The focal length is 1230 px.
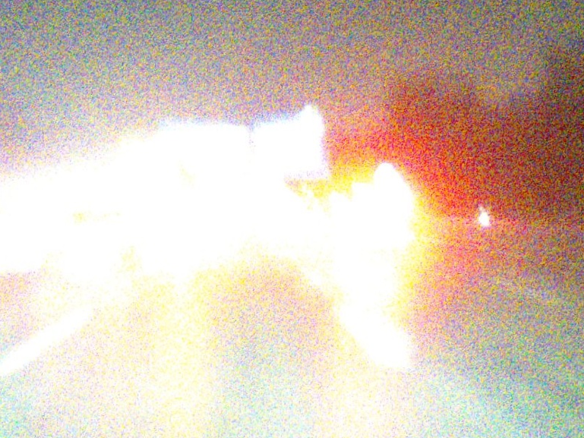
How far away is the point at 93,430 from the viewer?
8259mm

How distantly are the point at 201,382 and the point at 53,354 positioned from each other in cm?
254

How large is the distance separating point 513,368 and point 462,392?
1.52 metres

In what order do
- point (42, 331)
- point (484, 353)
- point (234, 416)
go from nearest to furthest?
point (234, 416) < point (484, 353) < point (42, 331)

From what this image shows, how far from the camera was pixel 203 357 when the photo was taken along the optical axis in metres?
12.0

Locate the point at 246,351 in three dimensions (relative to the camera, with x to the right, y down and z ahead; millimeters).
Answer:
(-466, 1293, 12553)

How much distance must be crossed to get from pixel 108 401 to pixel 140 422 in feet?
2.10

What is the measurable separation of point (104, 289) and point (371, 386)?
38.1 feet

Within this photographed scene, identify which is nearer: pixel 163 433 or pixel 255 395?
pixel 163 433

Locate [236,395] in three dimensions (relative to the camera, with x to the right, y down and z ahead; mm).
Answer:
(-446, 1347, 9875)

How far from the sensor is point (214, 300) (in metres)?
18.2

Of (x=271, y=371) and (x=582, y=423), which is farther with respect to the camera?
(x=271, y=371)

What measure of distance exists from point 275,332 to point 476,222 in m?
46.5

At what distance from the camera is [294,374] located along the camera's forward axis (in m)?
11.1

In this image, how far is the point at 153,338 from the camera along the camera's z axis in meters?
13.7

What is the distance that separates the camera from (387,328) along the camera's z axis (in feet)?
49.8

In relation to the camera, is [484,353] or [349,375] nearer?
[349,375]

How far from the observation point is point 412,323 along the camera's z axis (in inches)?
604

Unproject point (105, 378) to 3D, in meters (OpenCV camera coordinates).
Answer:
(-1.61, 1.31, 10.59)

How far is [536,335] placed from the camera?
14.1 metres

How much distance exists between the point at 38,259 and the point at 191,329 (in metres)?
6.73

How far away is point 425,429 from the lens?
8.52m

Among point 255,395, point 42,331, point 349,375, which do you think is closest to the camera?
point 255,395
